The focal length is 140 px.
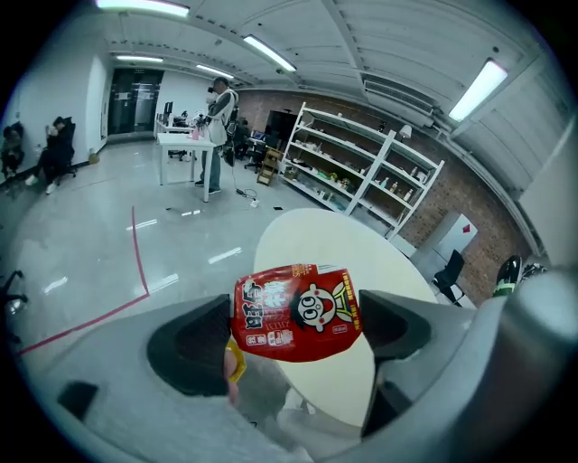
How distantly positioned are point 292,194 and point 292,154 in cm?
148.6

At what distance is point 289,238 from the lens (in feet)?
1.618

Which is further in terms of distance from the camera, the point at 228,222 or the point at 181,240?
the point at 228,222

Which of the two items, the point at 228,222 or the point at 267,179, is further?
the point at 267,179

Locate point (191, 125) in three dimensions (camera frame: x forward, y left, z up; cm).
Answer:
(214.2, 222.2, 226.6)

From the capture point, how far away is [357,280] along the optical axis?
1.446 feet

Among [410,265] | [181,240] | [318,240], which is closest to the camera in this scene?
[318,240]

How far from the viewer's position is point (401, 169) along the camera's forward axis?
1954 millimetres

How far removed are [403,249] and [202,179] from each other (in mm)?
4278

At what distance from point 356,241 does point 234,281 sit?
0.934 metres

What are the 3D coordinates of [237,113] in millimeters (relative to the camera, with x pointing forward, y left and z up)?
(1417, 736, 1528)

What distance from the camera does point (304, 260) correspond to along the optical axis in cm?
43.2

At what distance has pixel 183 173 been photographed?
6.694ft

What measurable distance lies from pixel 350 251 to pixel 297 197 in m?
2.521

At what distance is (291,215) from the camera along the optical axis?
0.626 metres

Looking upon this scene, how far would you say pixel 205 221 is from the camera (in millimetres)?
1383

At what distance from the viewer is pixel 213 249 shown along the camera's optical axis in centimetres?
115.6
